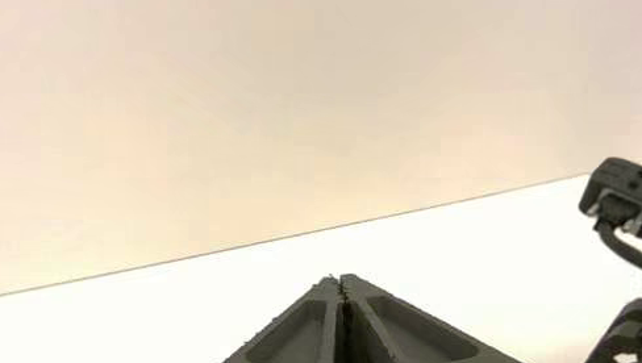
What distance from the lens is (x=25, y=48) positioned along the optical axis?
0.493 m

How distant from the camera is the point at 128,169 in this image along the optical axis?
1.929ft

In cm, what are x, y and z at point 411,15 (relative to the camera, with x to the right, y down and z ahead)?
(9.3, -17.3, 60.2)

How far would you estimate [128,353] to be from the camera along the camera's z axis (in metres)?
0.562

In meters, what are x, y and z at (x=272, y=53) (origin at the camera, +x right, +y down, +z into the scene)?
(-0.048, -0.128, 0.573)

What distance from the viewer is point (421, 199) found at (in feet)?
2.463

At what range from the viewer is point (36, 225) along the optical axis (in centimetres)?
58.9

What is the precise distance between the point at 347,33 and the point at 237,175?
0.195 meters

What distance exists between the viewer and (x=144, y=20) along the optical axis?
51.4 centimetres

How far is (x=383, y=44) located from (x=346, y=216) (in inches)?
8.81

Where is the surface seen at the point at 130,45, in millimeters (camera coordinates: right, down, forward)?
(-175, -125, 522)

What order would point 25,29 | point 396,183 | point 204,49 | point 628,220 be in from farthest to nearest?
1. point 396,183
2. point 204,49
3. point 25,29
4. point 628,220

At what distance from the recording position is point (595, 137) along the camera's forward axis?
2.608 feet

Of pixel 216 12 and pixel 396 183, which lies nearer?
pixel 216 12

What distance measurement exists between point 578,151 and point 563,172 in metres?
0.035

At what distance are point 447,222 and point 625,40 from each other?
0.313 metres

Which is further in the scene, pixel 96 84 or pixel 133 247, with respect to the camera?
pixel 133 247

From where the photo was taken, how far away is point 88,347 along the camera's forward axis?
0.565 m

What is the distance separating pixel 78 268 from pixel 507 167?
556 millimetres

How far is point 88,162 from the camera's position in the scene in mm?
570

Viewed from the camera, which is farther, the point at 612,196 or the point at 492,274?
the point at 492,274

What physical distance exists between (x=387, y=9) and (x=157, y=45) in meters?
0.233

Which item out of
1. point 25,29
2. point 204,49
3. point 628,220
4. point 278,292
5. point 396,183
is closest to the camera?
point 628,220
